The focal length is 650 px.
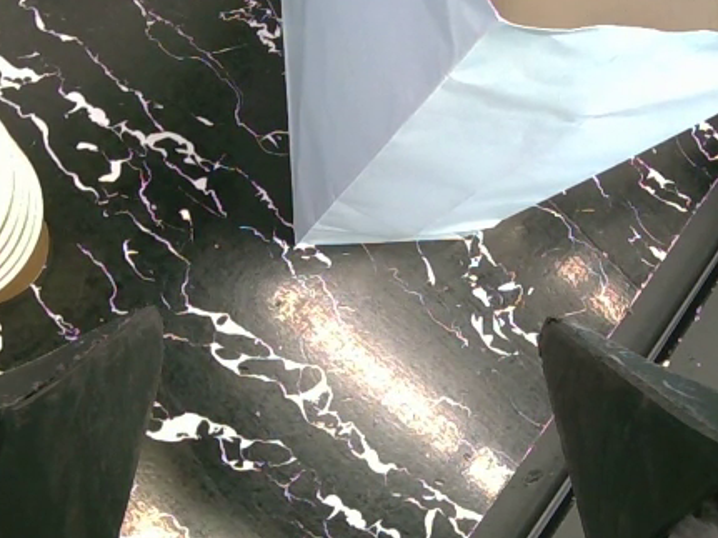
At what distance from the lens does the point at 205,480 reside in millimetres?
366

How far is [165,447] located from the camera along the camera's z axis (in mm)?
363

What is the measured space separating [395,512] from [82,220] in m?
0.249

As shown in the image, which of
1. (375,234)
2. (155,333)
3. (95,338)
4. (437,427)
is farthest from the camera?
(437,427)

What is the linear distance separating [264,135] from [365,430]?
0.191 meters

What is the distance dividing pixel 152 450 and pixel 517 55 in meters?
0.298

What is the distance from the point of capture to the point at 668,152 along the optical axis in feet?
1.571

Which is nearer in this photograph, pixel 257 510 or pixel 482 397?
pixel 257 510

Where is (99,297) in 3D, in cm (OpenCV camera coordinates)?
(-14.6, 1.6, 36.5)

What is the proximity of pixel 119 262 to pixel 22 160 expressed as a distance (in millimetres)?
117

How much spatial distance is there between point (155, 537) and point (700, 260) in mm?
412

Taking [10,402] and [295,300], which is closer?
[10,402]

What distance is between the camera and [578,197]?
17.87 inches

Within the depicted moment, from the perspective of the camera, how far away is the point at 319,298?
397 millimetres

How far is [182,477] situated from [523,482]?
0.211 metres

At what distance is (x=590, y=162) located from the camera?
256 mm

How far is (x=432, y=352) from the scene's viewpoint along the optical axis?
0.410m

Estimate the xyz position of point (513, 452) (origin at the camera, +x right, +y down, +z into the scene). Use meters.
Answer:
(0.098, 0.116, 0.415)

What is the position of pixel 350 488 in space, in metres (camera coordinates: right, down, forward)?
(-0.005, 0.129, 0.386)

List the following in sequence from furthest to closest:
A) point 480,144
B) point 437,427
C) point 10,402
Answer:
1. point 437,427
2. point 480,144
3. point 10,402

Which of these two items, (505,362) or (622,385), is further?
(505,362)

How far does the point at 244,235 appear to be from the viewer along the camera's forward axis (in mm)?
391

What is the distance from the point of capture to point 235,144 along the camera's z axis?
0.397 meters
